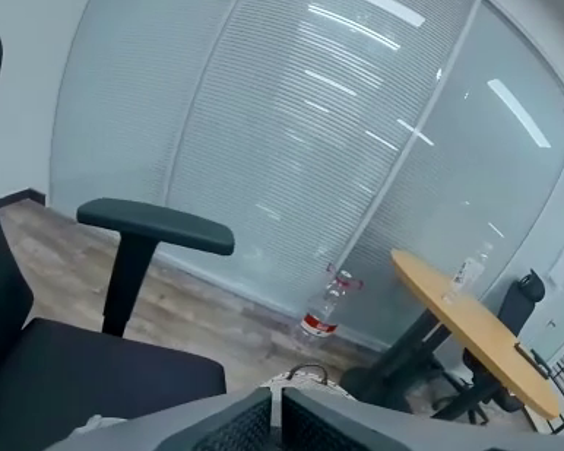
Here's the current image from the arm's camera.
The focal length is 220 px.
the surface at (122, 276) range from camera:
33cm
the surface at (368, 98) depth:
104cm
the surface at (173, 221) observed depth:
32cm
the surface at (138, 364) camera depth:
32cm
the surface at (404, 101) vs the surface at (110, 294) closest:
the surface at (110, 294)
